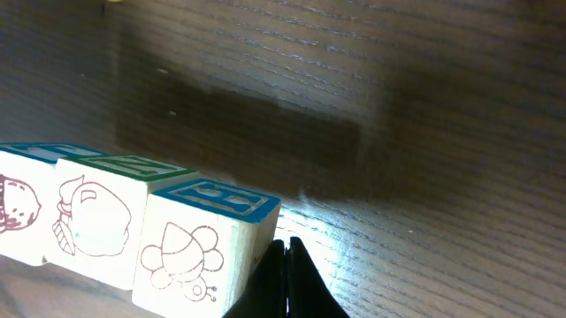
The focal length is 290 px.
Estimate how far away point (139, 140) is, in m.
0.129
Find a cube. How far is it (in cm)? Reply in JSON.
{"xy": [28, 158], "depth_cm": 8.4}
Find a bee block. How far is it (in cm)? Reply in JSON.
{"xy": [210, 219], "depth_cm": 7.1}
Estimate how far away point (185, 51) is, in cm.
11.3
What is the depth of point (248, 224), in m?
0.070
